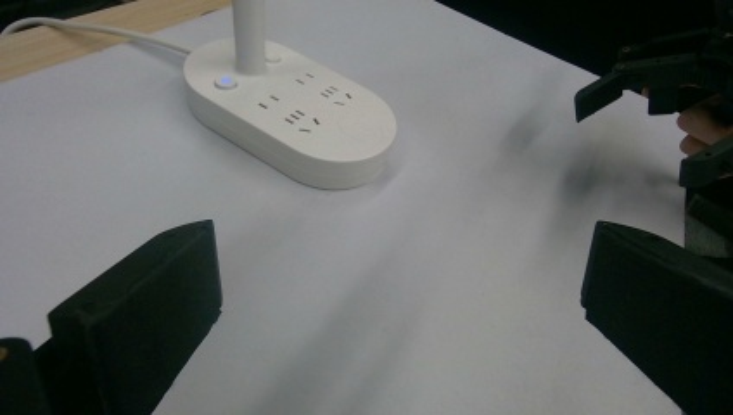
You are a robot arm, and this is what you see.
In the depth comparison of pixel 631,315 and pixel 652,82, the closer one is pixel 631,315.
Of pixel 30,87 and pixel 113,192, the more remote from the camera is pixel 30,87.
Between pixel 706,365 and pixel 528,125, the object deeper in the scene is pixel 528,125.
